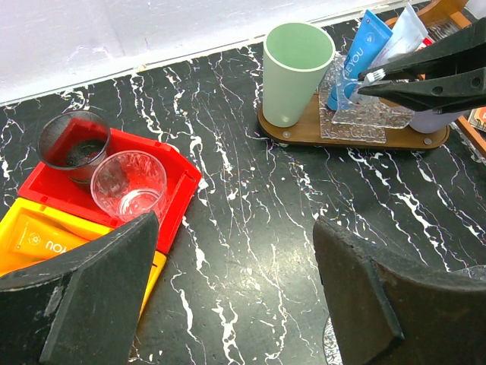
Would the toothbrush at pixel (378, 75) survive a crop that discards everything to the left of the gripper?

Yes.

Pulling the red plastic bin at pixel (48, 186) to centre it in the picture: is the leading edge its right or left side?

Right.

